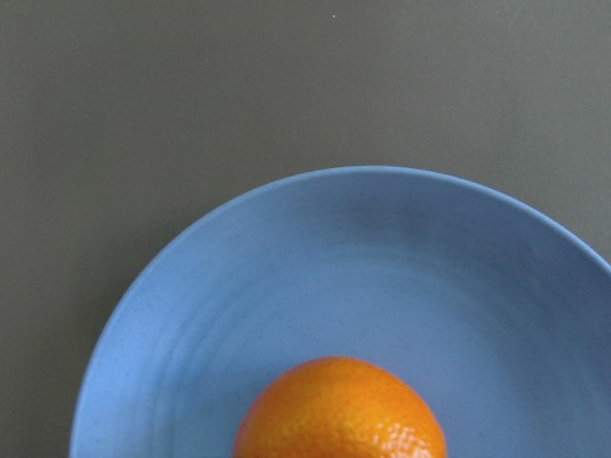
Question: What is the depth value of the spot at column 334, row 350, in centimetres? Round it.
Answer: about 19 centimetres

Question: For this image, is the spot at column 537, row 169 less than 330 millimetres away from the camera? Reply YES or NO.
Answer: YES

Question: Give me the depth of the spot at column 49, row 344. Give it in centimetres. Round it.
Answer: about 21 centimetres

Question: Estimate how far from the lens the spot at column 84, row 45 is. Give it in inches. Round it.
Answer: about 9 inches

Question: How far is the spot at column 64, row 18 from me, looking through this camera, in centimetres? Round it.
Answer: about 22 centimetres

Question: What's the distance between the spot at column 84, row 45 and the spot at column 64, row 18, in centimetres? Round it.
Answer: about 2 centimetres

